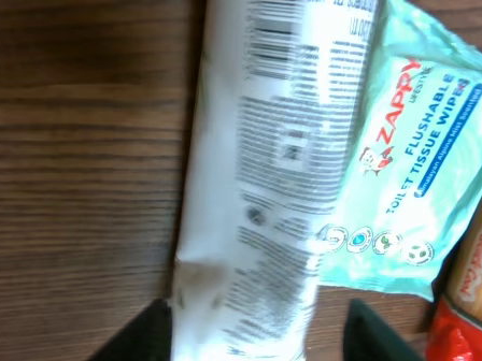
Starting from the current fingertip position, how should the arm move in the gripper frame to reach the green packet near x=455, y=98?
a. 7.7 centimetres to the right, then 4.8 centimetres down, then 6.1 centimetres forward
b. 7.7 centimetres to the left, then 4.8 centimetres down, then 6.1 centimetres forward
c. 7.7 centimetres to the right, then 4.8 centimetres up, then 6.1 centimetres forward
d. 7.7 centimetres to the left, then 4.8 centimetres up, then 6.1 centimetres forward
c
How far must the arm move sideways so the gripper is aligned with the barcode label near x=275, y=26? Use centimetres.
0.7 centimetres to the right
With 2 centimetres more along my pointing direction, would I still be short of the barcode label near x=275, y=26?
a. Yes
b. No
a
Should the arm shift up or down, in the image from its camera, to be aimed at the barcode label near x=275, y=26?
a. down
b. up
b
